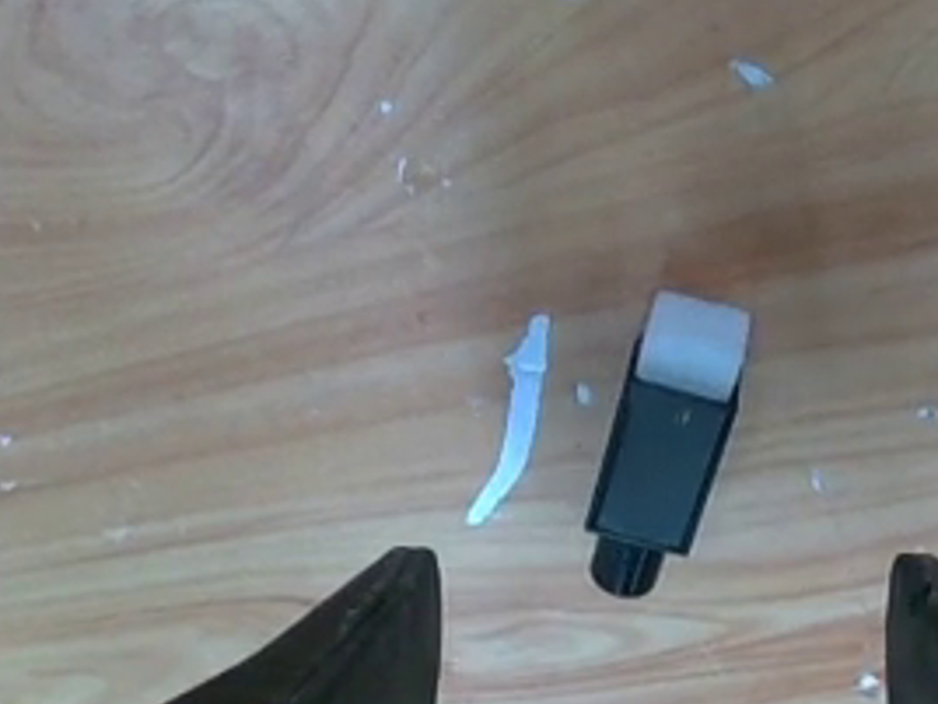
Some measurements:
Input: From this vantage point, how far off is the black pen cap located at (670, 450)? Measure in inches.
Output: The depth is 6.2 in.
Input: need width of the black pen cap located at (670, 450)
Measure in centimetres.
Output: That'd be about 1.3 cm.
